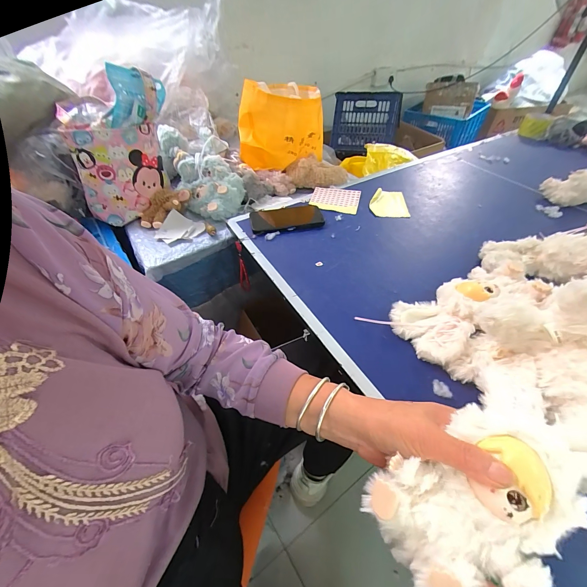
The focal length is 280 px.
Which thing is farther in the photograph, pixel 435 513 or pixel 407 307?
pixel 407 307

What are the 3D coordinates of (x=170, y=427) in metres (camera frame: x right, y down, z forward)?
(-0.113, 0.123, 0.260)

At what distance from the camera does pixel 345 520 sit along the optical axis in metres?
0.710

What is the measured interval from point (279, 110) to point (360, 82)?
1355mm

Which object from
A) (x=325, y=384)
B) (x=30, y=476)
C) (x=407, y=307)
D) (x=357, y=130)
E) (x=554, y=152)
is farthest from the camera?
(x=357, y=130)

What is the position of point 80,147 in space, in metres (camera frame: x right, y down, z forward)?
(-0.433, -0.297, 0.574)

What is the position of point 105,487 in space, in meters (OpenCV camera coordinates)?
(-0.137, 0.141, 0.206)

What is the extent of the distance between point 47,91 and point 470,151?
116.0 cm

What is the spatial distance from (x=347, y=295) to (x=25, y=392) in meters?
0.423

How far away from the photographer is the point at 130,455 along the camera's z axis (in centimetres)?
22.1

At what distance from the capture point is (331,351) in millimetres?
424

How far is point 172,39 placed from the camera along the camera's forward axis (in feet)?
2.510

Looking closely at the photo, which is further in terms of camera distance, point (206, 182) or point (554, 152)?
point (554, 152)

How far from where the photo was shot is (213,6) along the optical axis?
0.814 m

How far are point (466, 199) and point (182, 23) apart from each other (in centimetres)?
86.6

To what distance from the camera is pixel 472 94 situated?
1.717 metres

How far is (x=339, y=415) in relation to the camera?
27.7 cm

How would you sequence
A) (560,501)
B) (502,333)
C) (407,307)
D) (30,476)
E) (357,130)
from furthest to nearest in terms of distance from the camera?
1. (357,130)
2. (407,307)
3. (502,333)
4. (560,501)
5. (30,476)

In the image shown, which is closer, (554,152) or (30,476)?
(30,476)

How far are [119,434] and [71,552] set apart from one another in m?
0.070

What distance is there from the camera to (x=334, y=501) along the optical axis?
2.403 ft

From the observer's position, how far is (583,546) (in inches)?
10.27

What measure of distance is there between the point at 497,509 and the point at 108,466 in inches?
11.22
